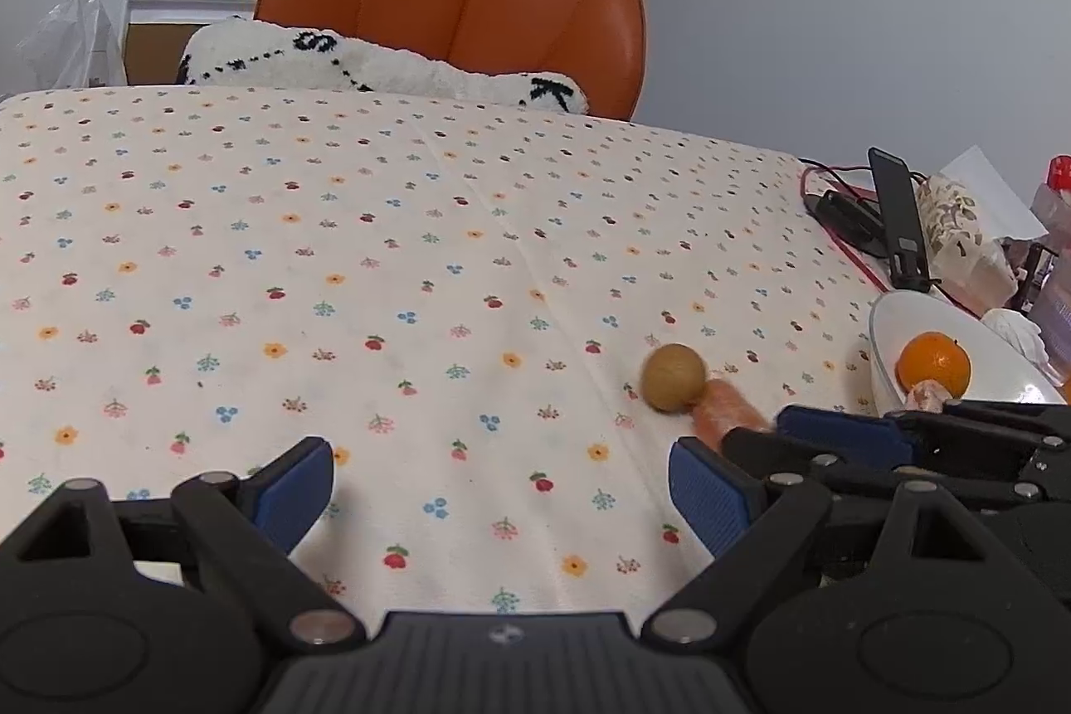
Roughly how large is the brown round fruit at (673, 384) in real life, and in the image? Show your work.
Actual size ≈ 2.6 cm
Endpoints: (673, 344), (673, 411)
Apparent size = 411 - 344 = 67 px
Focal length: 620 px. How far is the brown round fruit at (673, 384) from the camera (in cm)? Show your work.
Depth = focal length × actual size / apparent size = 620 × 2.6 / 67 = 24.1 cm
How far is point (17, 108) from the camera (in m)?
0.294
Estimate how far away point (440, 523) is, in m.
0.173
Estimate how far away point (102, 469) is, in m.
0.150
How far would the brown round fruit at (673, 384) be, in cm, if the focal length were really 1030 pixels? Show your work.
Depth = focal length × actual size / apparent size = 1030 × 2.6 / 67 = 40.0 cm
